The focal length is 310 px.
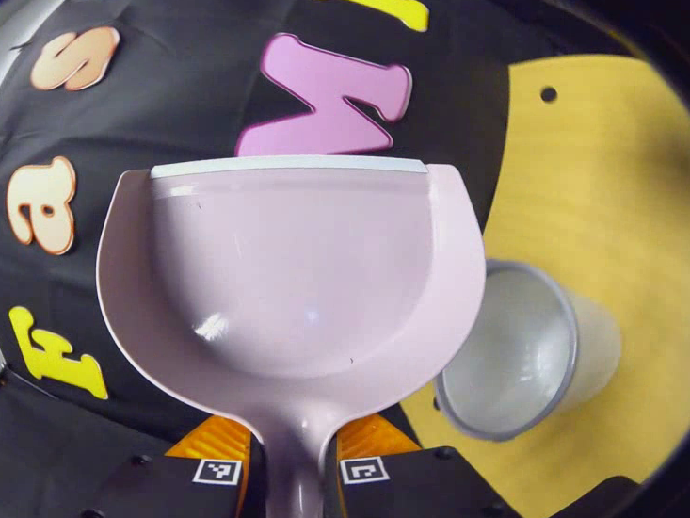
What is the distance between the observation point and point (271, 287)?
0.444ft

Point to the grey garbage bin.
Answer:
(520, 348)

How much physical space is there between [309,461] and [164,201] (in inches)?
6.01

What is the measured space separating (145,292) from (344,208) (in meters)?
0.107

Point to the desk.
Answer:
[618,217]

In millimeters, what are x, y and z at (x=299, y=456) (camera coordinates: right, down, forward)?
(-13, 86, 92)

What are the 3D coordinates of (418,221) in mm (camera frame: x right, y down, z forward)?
(38, -21, 149)

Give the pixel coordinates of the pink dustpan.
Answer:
(290, 274)

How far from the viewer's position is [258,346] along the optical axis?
0.429 ft

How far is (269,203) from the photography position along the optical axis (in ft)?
0.452

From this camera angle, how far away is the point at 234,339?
130mm

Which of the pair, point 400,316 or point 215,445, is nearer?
point 215,445

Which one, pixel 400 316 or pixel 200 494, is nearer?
pixel 200 494

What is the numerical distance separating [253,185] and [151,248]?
64 millimetres

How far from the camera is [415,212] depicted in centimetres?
14.9

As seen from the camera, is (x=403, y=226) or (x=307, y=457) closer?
(x=307, y=457)

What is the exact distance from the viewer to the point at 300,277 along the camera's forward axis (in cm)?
13.8

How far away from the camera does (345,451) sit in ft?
0.276

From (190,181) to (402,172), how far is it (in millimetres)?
107

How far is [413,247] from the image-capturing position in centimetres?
14.7
